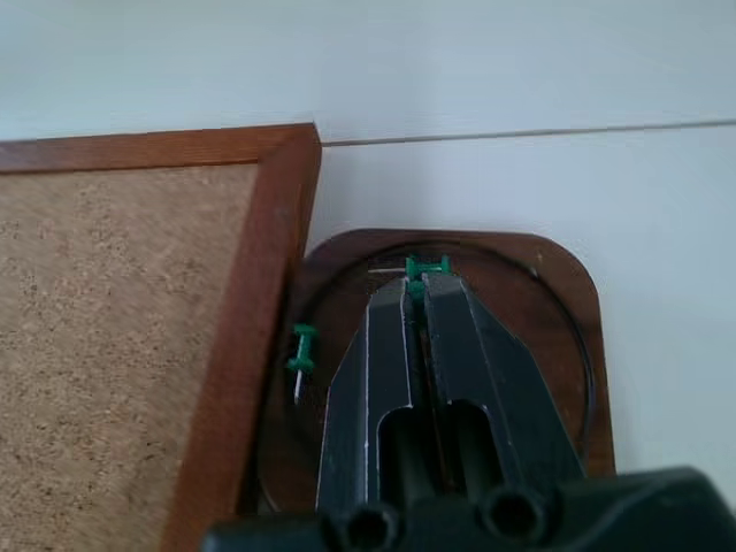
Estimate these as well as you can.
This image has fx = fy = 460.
> Give the depth of the tray at (564, 345) relative to the camera.
130 millimeters
> camera distance: the cork board at (128, 299) less than point (146, 186)? Answer yes or no.
Yes
> depth of point (587, 350)
129 millimeters
> Estimate depth: point (430, 306).
78 millimeters
> Which lies at the greater depth: point (285, 330) or point (401, 144)?
Point (401, 144)
> So how far is the cork board at (128, 299) from the tray at (564, 345)?
135 millimeters
> the depth at point (257, 390)?
123 millimeters
> At what distance from the camera does point (598, 328) appear?
131 millimeters
